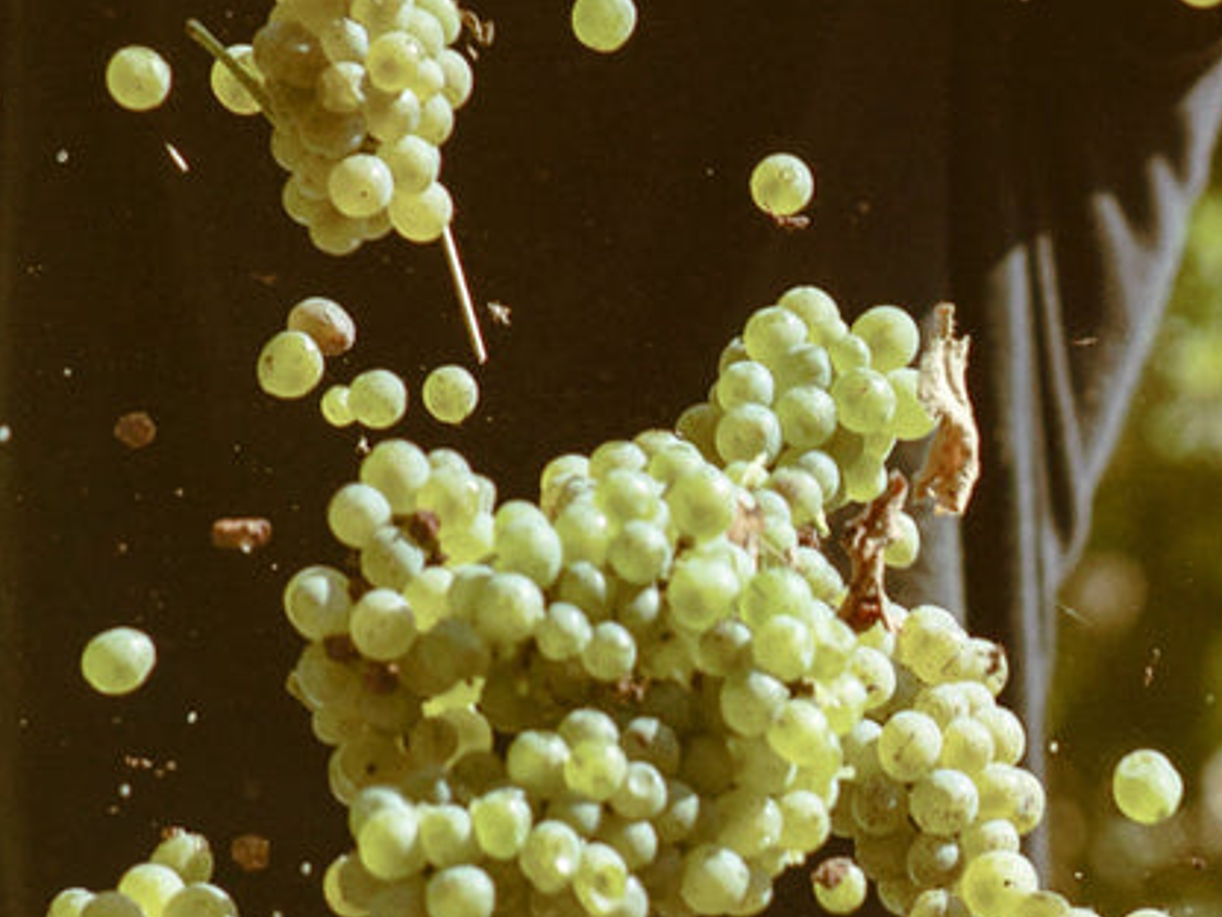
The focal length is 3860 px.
Does the grape stem located at (447, 236) appear deeper in the image than the surface at (732, 868)?
yes
200 centimetres: is the green grape bunch located at (633, 659) farther than that from the camera?
no
Where along the depth axis is the surface at (850, 354), counting from the camera?
Close to 82 centimetres.
